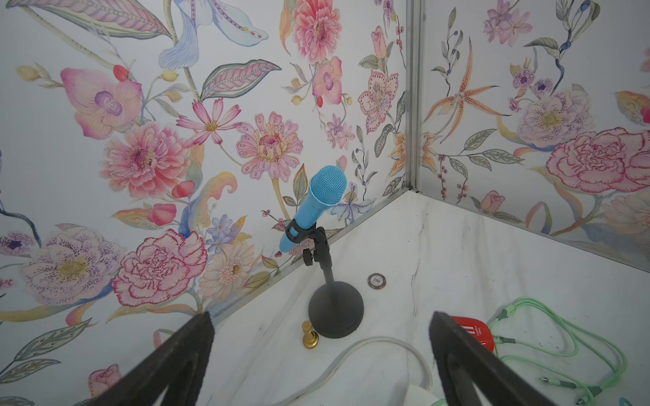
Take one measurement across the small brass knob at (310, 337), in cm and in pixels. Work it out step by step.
Real size ≈ 5.0 cm
Edges: (309, 321), (311, 348)
Apparent size = √((311 - 309)² + (348 - 321)²) = 27 px
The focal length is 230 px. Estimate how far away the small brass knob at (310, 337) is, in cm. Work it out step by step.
Distance = focal length · real size / apparent size = 230 · 5.0 / 27 = 42.6 cm
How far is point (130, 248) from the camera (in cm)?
39.1
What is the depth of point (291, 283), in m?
0.541
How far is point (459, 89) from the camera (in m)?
0.617
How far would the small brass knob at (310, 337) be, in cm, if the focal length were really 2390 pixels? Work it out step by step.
Distance = focal length · real size / apparent size = 2390 · 5.0 / 27 = 442.6 cm
